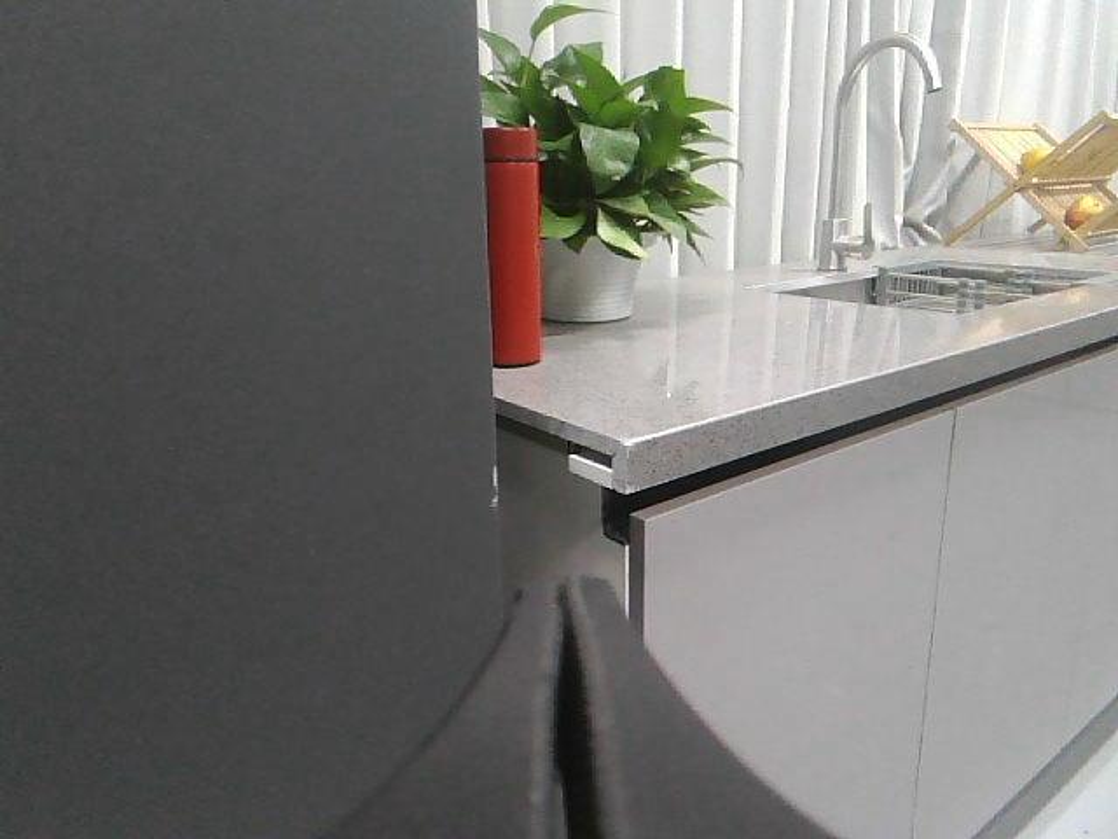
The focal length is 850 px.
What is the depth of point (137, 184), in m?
0.366
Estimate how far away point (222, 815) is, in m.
0.446
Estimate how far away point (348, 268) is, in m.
0.438
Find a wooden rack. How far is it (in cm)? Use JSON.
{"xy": [1048, 166], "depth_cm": 197.1}
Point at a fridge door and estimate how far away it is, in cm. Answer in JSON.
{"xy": [245, 402], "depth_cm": 41.7}
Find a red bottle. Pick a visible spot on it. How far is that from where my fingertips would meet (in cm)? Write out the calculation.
Where the fingertips would meet: at (570, 633), depth ≈ 11.7 cm
Red bottle: at (514, 245), depth ≈ 85.4 cm
Forward = object depth - fingertip depth = 85.4 - 11.7 = 73.7 cm
Right of the fingertips ≈ -5.2 cm
Down from the fingertips ≈ -18.7 cm
Distance = √(forward² + right² + down²) = √(73.7² + (-5.2)² + (-18.7)²) = 76.2 cm
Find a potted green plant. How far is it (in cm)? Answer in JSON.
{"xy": [603, 166], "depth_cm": 96.9}
